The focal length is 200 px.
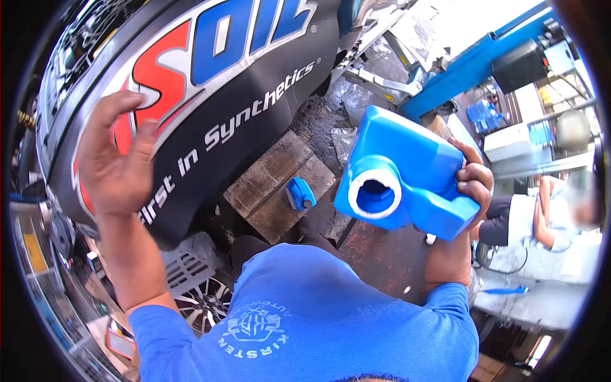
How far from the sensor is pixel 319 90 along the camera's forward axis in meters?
1.041

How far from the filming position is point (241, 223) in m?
1.455

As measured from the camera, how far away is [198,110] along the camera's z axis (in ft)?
0.809

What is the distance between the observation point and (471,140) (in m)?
1.840

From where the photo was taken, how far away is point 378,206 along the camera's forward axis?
0.138 metres

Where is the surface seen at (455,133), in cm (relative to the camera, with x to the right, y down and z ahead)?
(172.4, -58.1, 177.5)

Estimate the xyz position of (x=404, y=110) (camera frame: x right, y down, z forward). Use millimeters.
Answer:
(850, -640, 1506)

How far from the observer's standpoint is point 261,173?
3.416 ft

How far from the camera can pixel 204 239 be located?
3.375 feet

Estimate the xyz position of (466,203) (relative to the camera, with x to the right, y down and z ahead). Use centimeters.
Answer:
(14.5, 2.0, 13.5)

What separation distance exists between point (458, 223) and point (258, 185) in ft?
3.264

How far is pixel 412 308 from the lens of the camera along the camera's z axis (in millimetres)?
205

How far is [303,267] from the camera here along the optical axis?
1.088 ft

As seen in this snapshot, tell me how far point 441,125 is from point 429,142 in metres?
2.190

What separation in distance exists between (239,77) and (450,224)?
321mm

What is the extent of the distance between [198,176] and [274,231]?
0.744m
